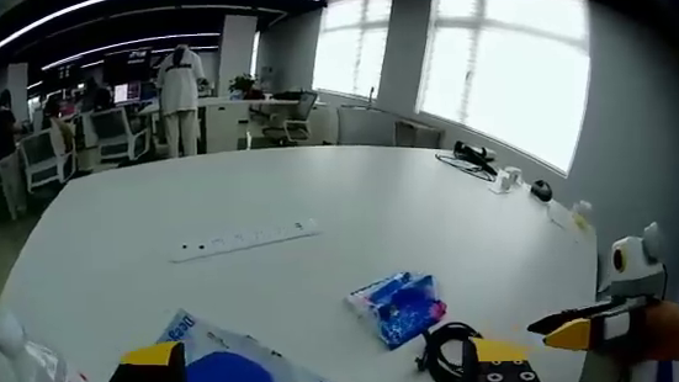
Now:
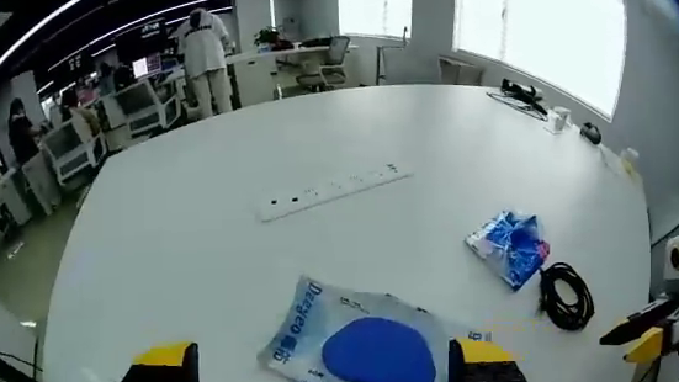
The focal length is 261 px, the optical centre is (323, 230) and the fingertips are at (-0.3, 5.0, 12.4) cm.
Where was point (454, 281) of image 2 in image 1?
[322, 334]
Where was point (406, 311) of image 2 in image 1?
[262, 352]
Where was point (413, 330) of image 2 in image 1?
[264, 371]
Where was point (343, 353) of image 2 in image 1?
[199, 377]
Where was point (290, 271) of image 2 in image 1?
[173, 304]
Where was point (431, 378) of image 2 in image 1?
out of view
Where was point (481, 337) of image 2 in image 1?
out of view
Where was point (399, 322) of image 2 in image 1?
[254, 361]
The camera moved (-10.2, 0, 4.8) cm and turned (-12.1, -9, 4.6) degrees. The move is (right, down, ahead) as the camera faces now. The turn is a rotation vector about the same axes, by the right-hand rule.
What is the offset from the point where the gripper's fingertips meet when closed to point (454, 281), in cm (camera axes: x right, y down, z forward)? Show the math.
In image 1: (322, 334)
Lens distortion: too large to triangulate
Depth by eye ≈ 28.7 cm
Right of the camera ≈ 16.1 cm
Down from the camera ≈ 6.3 cm
From the fingertips = (right, down, depth) − fingertips = (16.1, 6.3, 28.7) − (-0.3, 5.0, 12.4) = (16.4, 1.3, 16.3) cm
Between the fingers? no
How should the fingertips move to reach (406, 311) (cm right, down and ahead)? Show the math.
In image 1: (262, 352)
Lens distortion: too large to triangulate
Depth by eye ≈ 25.0 cm
Right of the camera ≈ 8.5 cm
Down from the camera ≈ 8.3 cm
From the fingertips = (right, down, depth) − fingertips = (8.5, 8.3, 25.0) − (-0.3, 5.0, 12.4) = (8.8, 3.3, 12.6) cm
Between the fingers? no
